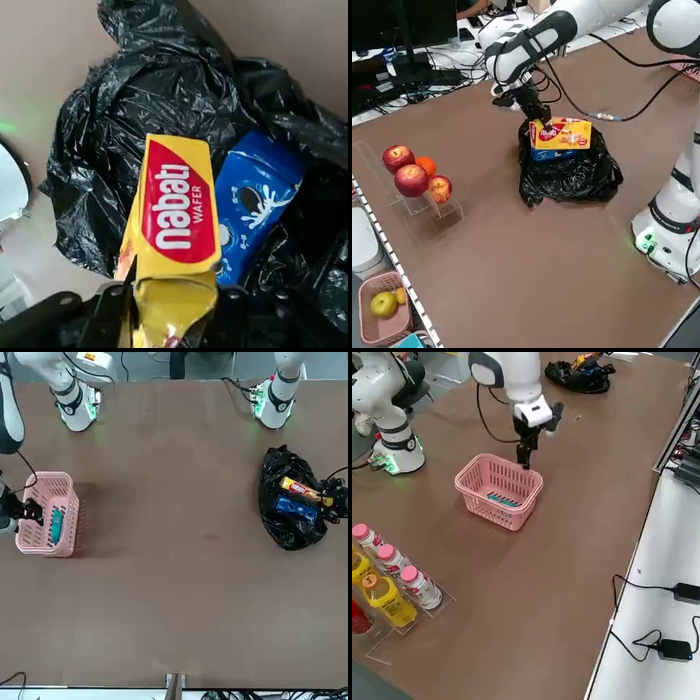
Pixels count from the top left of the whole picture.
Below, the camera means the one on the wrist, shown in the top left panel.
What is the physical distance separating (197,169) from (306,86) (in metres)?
0.133

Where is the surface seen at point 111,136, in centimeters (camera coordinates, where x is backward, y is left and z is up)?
(-32.6, 7.2, 4.4)

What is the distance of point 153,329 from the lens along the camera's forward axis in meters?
0.098

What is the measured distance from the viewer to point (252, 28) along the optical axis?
0.211 metres

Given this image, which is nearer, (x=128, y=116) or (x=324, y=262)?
(x=324, y=262)

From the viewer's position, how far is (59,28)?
1.018 feet

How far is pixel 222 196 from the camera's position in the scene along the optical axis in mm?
216

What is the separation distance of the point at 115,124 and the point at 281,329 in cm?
27.3

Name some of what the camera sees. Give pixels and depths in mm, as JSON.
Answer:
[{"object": "blue snack", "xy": [252, 203], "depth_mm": 203}]

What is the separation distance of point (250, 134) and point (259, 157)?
0.079ft

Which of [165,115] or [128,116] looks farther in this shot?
[128,116]

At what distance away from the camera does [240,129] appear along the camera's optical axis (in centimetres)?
22.9

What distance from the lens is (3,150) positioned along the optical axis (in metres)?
0.461

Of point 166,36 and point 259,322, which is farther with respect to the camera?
point 166,36

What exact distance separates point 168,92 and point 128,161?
102mm

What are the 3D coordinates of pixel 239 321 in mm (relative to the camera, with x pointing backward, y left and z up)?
(-94, -22, -50)

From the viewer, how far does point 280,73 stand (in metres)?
0.184

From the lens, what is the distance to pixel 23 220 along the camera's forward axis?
581 mm
